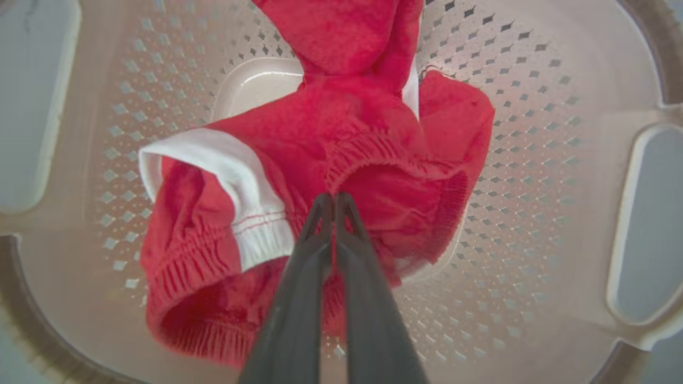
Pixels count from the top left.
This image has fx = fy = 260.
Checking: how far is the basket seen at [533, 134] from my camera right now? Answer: From the look of it, the basket seen at [533, 134] is 7.9 inches from the camera.
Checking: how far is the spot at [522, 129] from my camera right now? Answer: From the look of it, the spot at [522, 129] is 8.3 inches from the camera.
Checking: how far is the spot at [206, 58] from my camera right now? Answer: From the look of it, the spot at [206, 58] is 7.6 inches from the camera.
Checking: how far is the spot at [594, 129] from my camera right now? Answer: From the look of it, the spot at [594, 129] is 6.2 inches from the camera.
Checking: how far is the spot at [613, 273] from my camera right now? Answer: From the look of it, the spot at [613, 273] is 5.3 inches from the camera.
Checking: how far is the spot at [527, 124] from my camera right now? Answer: From the look of it, the spot at [527, 124] is 8.0 inches from the camera.
